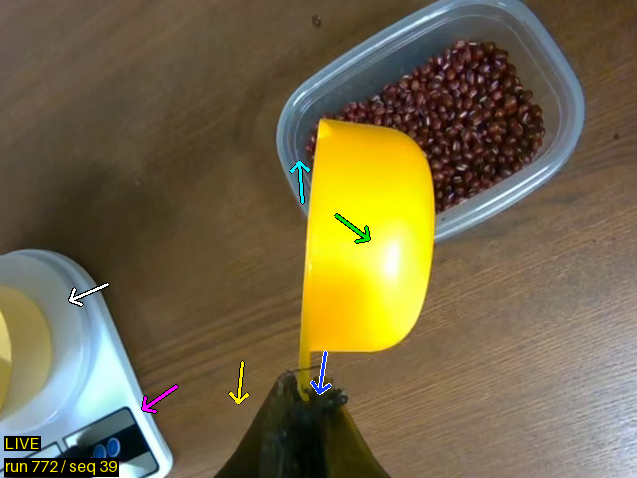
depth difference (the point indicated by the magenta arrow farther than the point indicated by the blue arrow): 249 mm.
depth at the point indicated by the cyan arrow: 262 mm.
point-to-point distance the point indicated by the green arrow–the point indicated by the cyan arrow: 174 mm.
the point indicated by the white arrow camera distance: 331 mm.
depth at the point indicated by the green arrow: 96 mm.
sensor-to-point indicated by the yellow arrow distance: 331 mm.
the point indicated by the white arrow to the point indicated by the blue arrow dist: 316 mm.
